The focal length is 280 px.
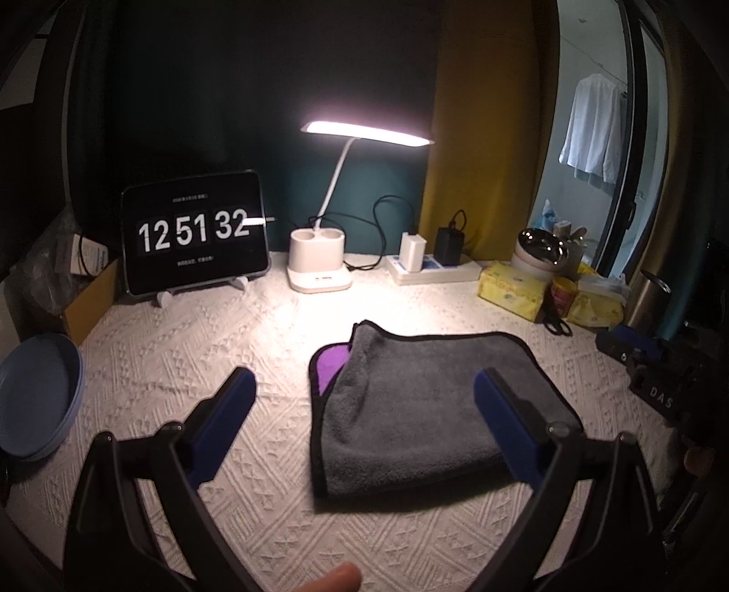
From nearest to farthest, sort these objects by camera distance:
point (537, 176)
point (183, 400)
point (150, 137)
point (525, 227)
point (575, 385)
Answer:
point (183, 400), point (575, 385), point (150, 137), point (537, 176), point (525, 227)

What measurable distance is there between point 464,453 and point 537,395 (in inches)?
5.64

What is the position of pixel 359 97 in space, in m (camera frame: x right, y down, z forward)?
(-0.005, -0.315, 0.368)

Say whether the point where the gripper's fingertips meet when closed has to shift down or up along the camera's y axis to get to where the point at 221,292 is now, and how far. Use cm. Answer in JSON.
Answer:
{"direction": "up", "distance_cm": 3.7}

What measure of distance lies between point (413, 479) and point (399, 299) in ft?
0.98

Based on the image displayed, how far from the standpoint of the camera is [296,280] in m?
0.44

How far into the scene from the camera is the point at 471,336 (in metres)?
0.37

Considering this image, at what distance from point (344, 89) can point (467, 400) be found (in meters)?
0.47

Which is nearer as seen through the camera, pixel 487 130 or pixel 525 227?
pixel 487 130

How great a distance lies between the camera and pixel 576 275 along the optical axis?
50.6 cm

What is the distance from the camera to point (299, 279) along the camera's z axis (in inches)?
17.47

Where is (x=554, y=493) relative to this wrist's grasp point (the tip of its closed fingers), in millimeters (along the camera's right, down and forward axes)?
(46, 13, -89)

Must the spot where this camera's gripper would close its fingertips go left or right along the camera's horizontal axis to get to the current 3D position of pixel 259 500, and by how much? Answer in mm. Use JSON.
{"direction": "left", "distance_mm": 82}

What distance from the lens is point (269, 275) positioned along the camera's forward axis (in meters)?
0.46

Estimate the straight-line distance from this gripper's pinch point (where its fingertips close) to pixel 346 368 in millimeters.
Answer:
145

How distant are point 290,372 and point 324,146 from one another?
35.8 cm

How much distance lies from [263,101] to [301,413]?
18.05 inches

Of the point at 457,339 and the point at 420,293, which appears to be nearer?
the point at 457,339

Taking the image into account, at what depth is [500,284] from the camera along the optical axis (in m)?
0.44

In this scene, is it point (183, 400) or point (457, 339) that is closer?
point (183, 400)

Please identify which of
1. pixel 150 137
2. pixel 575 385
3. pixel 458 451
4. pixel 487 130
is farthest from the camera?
pixel 487 130

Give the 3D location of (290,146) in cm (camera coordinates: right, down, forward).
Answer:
(-12.3, -25.0, 41.5)

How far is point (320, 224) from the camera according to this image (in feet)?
1.59

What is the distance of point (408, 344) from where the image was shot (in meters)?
0.34

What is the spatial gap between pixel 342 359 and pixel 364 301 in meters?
0.13

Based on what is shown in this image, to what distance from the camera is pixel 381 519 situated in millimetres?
166

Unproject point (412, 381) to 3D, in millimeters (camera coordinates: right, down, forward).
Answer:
(53, 95, 290)
